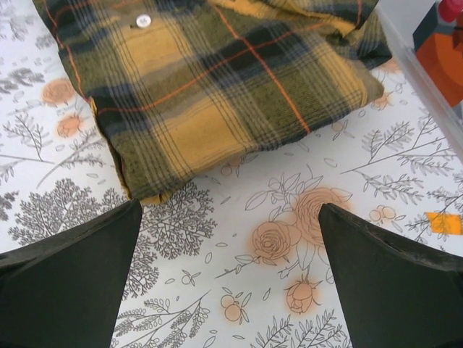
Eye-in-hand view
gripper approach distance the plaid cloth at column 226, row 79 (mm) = 106
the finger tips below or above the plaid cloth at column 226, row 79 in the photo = below
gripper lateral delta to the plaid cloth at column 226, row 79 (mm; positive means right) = -4
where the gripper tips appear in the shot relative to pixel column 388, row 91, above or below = below
